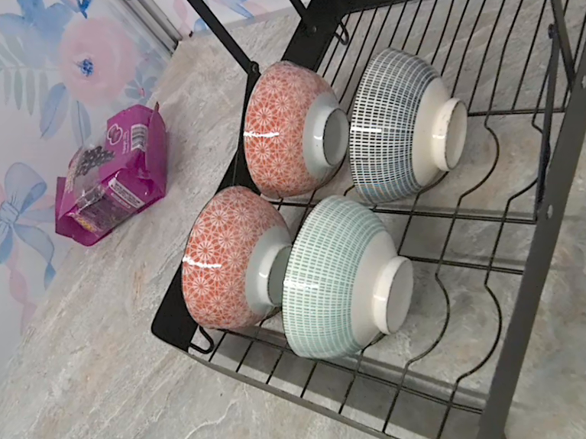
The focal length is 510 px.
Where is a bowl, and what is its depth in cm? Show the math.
Pixel: (236, 253)
Edge pixels: (222, 329), (248, 189)
Size in pixels = √((248 − 222)² + (329 − 189)²) = 142 px
Physical size ≈ 10.8 cm
Distance from the camera = focal length × physical size / size in pixels = 510 × 10.8 / 142 = 38.8 cm
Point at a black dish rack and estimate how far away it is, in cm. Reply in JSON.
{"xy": [471, 1], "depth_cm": 50.9}
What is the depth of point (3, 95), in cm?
73.6
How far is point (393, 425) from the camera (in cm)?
36.4
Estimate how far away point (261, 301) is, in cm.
41.0
